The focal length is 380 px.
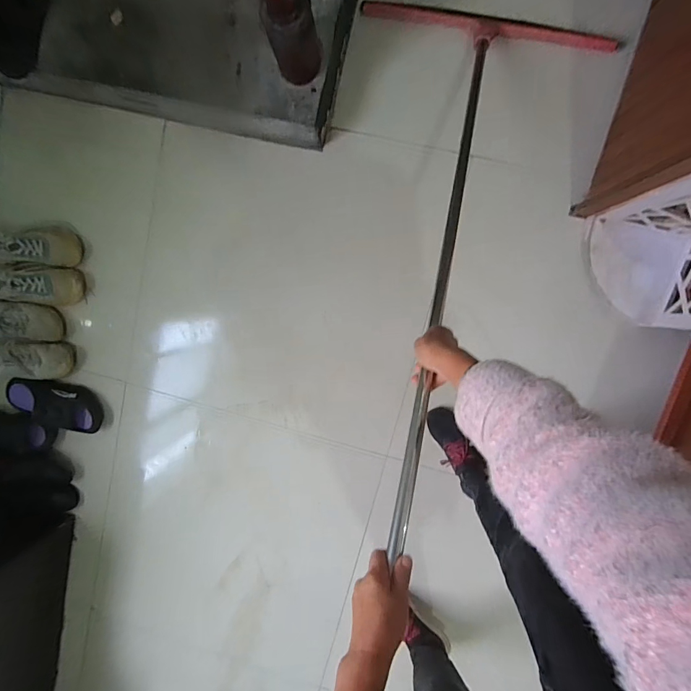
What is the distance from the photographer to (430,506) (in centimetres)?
107.9

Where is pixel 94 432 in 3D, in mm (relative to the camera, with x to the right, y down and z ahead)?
(-692, 240, 983)

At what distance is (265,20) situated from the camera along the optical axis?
26.06 inches

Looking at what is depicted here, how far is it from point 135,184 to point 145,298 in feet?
0.95

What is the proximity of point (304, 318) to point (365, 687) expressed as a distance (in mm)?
777

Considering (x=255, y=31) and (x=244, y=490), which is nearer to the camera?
(x=255, y=31)

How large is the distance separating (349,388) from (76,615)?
3.351 ft

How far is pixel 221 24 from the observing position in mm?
769

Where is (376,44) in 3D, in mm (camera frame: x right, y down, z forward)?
(64, -671, 883)

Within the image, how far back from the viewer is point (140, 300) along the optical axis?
1005 millimetres

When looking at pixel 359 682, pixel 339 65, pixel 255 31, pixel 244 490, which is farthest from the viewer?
pixel 244 490

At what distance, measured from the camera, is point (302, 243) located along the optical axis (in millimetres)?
989

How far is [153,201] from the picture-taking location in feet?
3.18

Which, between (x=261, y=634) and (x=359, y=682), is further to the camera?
(x=261, y=634)

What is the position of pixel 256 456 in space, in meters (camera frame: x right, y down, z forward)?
(-0.255, 0.314, 1.028)

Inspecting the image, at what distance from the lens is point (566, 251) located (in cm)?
94.2

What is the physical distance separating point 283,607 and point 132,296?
970 millimetres

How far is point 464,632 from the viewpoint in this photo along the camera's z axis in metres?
0.97

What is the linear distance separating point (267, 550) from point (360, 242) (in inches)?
35.01

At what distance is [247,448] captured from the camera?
1.03 meters

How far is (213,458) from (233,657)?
1.950 ft

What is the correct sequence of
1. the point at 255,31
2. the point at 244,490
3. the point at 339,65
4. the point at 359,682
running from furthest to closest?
the point at 244,490, the point at 339,65, the point at 255,31, the point at 359,682

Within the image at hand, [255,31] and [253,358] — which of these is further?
[253,358]
